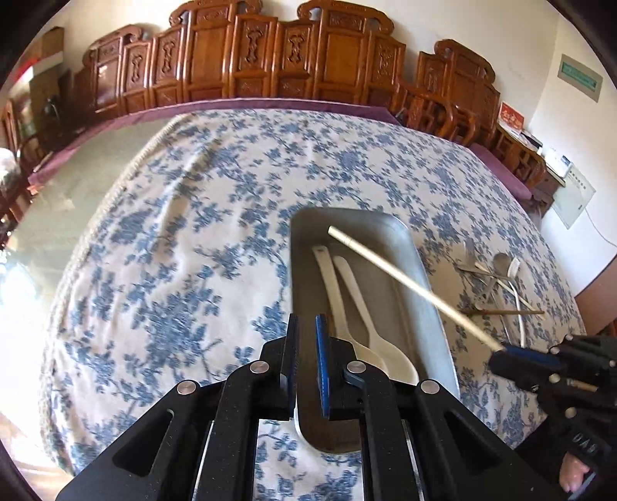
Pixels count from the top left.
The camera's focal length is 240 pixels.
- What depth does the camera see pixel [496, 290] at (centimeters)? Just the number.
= 26.8
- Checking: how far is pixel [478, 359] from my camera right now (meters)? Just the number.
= 0.202
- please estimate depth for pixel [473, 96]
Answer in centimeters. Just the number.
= 96.9
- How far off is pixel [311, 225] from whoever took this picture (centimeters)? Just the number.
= 23.9
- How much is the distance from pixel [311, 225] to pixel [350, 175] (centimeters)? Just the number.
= 17.6
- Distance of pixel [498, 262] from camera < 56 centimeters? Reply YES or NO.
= YES
